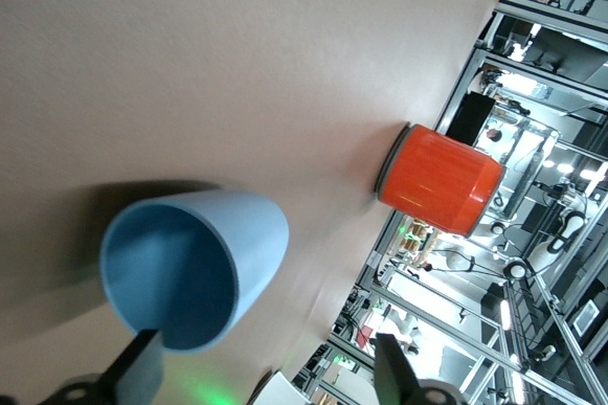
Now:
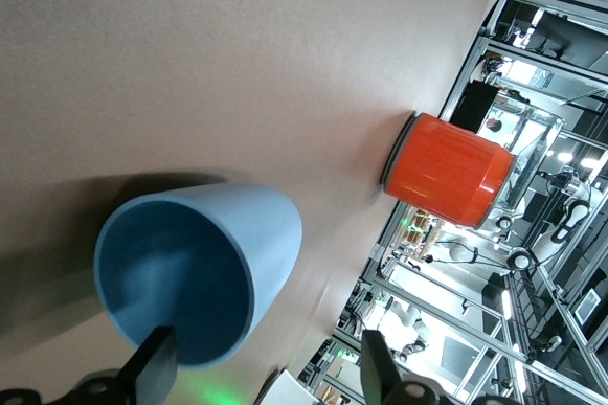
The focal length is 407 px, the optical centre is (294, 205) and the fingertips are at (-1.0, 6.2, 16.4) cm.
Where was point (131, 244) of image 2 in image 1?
[133, 244]
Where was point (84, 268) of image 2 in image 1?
[90, 264]
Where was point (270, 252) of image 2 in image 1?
[256, 254]
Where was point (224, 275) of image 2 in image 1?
[216, 275]
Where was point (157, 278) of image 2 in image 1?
[157, 275]
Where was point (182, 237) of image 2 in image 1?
[179, 238]
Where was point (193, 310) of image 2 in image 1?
[186, 305]
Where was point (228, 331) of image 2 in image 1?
[215, 326]
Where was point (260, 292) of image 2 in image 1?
[245, 290]
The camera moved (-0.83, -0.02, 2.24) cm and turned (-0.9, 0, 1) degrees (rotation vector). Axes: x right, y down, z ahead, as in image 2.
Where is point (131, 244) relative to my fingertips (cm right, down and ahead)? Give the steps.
In image 1: (133, 244)
Lens distortion: small
Corrected for the turn = (133, 244) rotated by (0.9, 0, -1) degrees = (134, 240)
Parallax in y = 240 - 244 = -4 px, too small to triangulate
Depth ~ 18.2 cm
Right of the camera = (x - centre x) * depth / focal length = (131 - 294) * 18.2 / 407 = -7.3 cm
Down from the camera = (y - centre y) * depth / focal length = (244 - 205) * 18.2 / 407 = 1.7 cm
Offset = (right, down, depth) - fingertips = (-7.3, 1.7, 18.2) - (-1.0, 6.2, 16.4) = (-6.3, -4.5, 1.8) cm
Between the fingers? no
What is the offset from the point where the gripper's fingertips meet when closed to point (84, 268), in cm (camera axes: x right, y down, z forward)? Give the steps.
In image 1: (90, 264)
Lens distortion: small
Corrected for the turn = (90, 264) rotated by (0.9, 0, -1) degrees = (91, 261)
Parallax in x = 91 - 84 = 7 px, too small to triangulate
Depth ~ 17.5 cm
Right of the camera = (x - centre x) * depth / focal length = (84 - 294) * 17.5 / 407 = -9.0 cm
Down from the camera = (y - centre y) * depth / focal length = (268 - 205) * 17.5 / 407 = 2.7 cm
Offset = (right, down, depth) - fingertips = (-9.0, 2.7, 17.5) - (-1.0, 6.2, 16.4) = (-8.0, -3.5, 1.1) cm
Between the fingers? no
